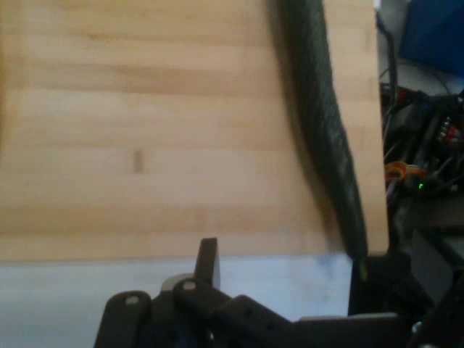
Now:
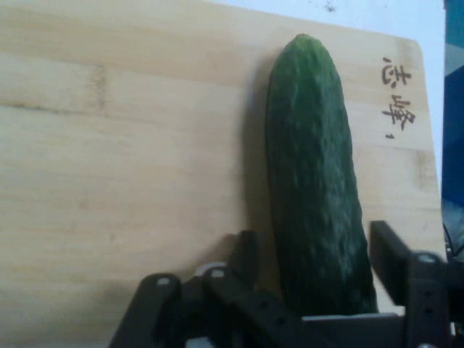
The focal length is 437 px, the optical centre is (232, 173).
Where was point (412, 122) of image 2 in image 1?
out of view
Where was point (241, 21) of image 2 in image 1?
out of view
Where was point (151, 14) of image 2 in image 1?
out of view
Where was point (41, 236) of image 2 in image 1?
out of view
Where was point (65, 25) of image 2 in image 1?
out of view
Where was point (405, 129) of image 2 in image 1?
out of view
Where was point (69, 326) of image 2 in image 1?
[181, 34]
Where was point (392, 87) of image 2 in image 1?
out of view
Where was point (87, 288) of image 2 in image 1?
[188, 19]
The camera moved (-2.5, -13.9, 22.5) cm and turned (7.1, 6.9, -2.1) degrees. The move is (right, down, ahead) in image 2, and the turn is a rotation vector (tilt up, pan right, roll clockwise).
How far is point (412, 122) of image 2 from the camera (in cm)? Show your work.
Match in image 1: out of view, so can't triangulate
Estimated depth: about 24.6 cm
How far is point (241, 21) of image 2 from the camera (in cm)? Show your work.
Match in image 1: out of view, so can't triangulate
Estimated depth: about 22.9 cm
